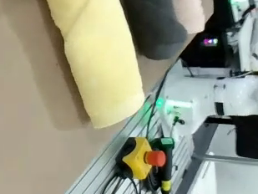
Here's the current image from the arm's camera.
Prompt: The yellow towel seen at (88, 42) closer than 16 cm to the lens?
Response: No.

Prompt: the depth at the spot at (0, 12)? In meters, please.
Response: 0.284 m.

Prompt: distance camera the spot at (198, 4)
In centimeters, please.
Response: 59.2 cm.

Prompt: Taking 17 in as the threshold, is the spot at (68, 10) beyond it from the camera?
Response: No.

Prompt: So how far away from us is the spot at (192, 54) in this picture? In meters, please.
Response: 2.786 m.

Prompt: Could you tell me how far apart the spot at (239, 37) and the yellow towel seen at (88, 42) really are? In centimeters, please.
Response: 173.5 cm.

